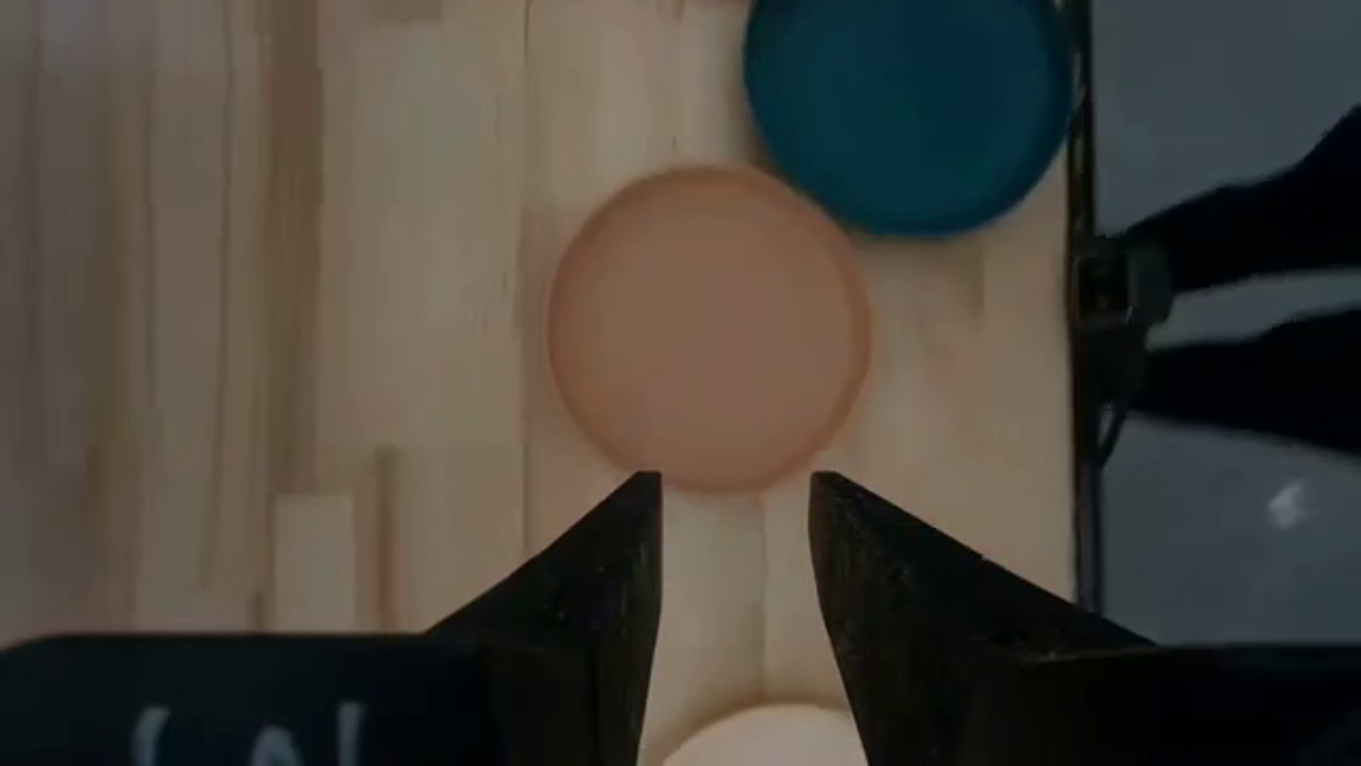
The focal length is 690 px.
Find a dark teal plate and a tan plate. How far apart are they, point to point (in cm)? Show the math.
Dark teal plate: at (906, 107), depth ~ 41.8 cm
Tan plate: at (709, 326), depth ~ 40.8 cm
Offset across the image ~ 18.1 cm
Depth offset = 41.8 - 40.8 = 1.0 cm
Straight-line distance = sqrt(offset across the image**2 + depth offset**2) = sqrt(18.1**2 + 1.0**2) = 18.1 cm
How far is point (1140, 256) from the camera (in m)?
0.45
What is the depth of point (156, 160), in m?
0.38
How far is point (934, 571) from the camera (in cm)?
7.2
